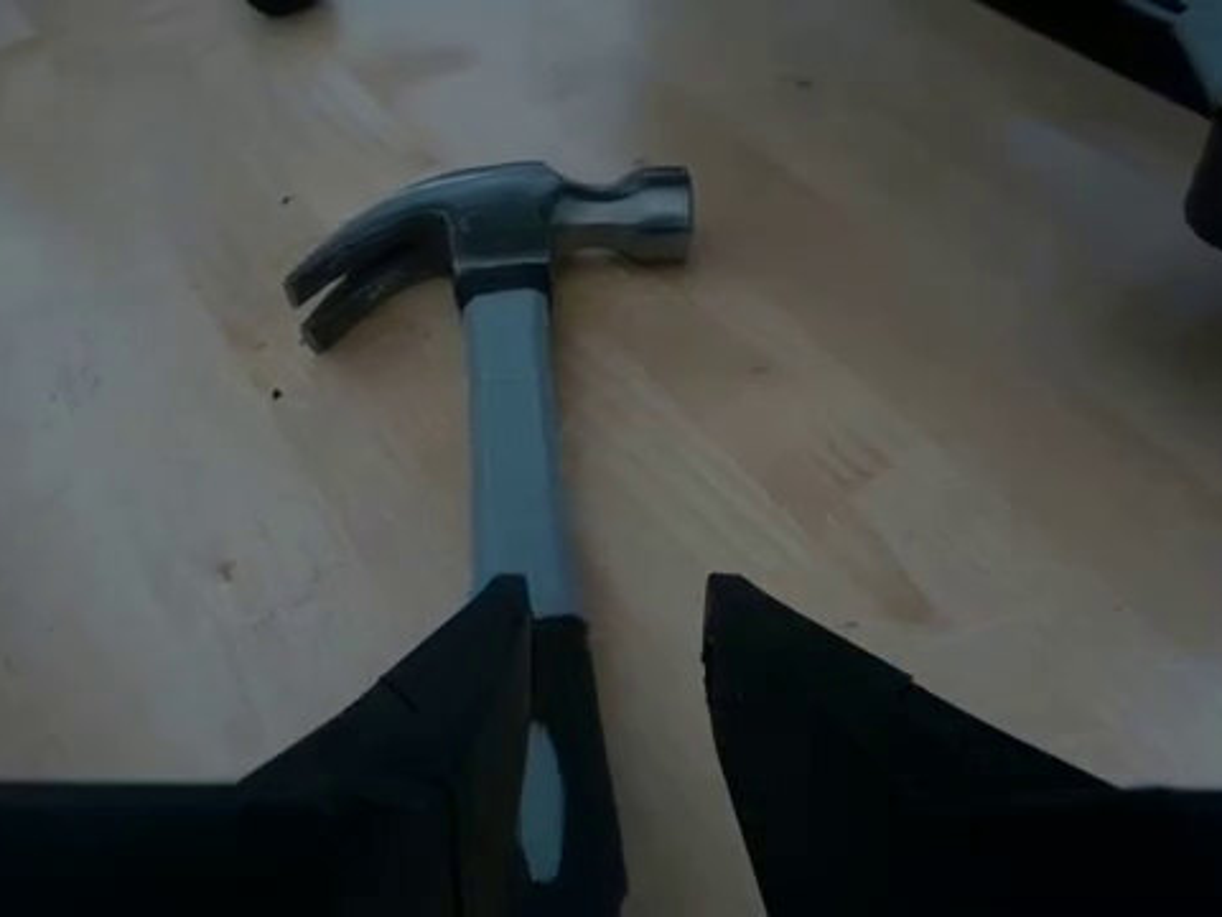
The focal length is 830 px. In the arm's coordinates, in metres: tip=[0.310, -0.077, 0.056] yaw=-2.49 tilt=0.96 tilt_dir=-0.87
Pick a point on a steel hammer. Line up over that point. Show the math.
Steel hammer: pixel (510, 383)
Where the gripper would land: (608, 717)
Error right in the picture ≈ -0.019 m
Error up in the picture ≈ 0.077 m
Picture right, in the arm's axes = (cos(yaw), sin(yaw)) = (cos(-2.49), sin(-2.49)) = (-0.795, -0.606)
Picture up, in the arm's axes = (-sin(yaw), cos(yaw)) = (0.606, -0.795)
Move = error right × picture right + error up × picture up = -0.019 × (-0.795, -0.606) + 0.077 × (0.606, -0.795) = (0.062, -0.050) m
Goal = tip + move = (0.310, -0.077) + (0.062, -0.050) = (0.372, -0.127) m
Distance to move = √(0.062² + (-0.050)²) = 0.080 m
Already lined up (within 0.02 m)? 0.080 ≥ 0.02, so no
